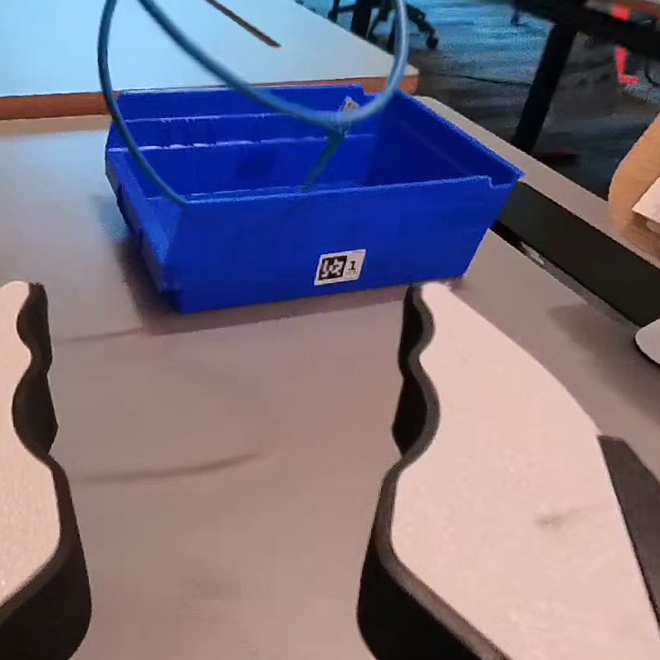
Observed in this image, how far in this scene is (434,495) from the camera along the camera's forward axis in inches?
3.26

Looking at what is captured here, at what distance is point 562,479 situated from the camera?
0.288ft

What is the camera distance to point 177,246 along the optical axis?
45.3 centimetres

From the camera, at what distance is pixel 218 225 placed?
0.457 metres

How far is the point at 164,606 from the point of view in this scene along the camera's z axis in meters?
0.321

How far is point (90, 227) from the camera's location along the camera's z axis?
0.581 meters

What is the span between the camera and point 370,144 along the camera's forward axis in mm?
721

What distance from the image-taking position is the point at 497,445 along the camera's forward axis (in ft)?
0.301
